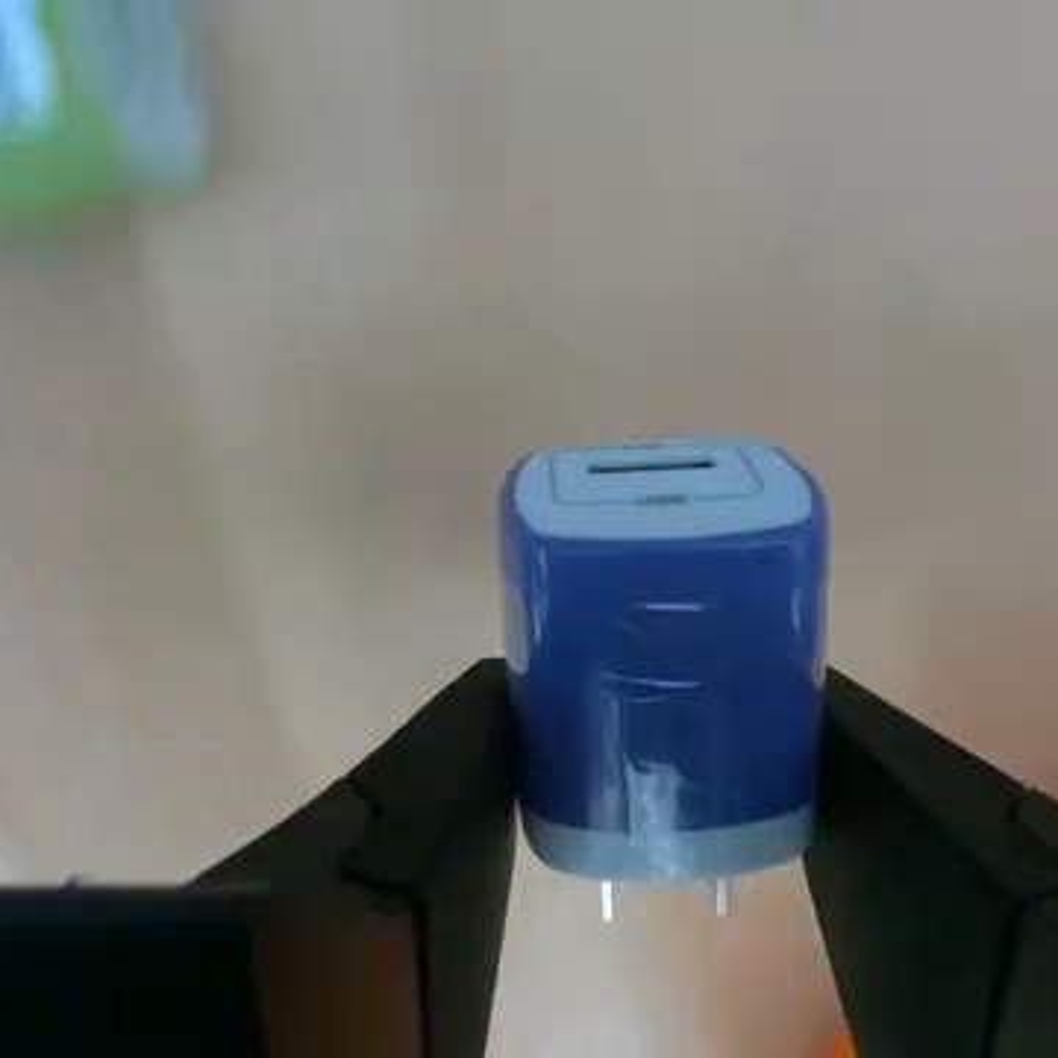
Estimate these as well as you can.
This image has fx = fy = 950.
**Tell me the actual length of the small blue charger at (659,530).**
Approximately 4.0 cm.

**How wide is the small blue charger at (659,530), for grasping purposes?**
Maybe 2.7 cm.

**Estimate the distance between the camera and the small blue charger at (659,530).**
Roughly 8.0 cm from the viewpoint.

